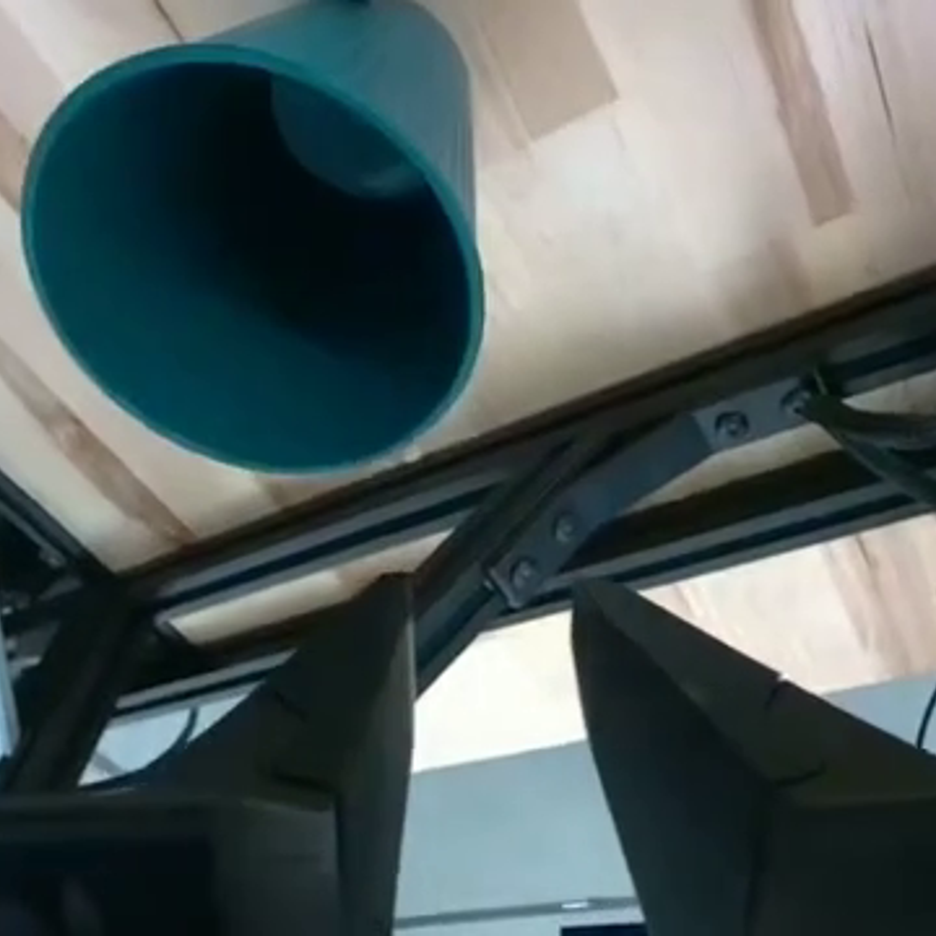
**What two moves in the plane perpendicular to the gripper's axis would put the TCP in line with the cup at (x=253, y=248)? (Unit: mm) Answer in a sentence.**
It's 55 mm to the left and 32 mm up in the gripper's frame.

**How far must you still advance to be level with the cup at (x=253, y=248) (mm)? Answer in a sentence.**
The remaining forward travel before the fingers are even with the cup at (x=253, y=248) is 118 mm.

